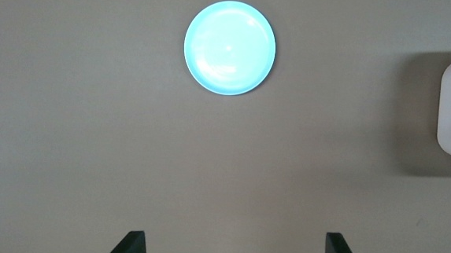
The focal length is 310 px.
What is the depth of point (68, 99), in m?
0.663
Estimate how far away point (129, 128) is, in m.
0.665
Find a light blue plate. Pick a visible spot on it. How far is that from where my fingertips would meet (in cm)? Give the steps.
Where the fingertips would meet: pixel (235, 249), depth ≈ 16.4 cm
Light blue plate: pixel (230, 45), depth ≈ 62.3 cm
Ahead = object depth − fingertip depth = 62.3 − 16.4 = 45.9 cm
Right of the fingertips ≈ -3.9 cm
Down from the fingertips ≈ -24.5 cm
Total distance = √(ahead² + right² + down²) = √(45.9² + (-3.9)² + (-24.5)²) = 52.2 cm
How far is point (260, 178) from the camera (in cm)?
66.6
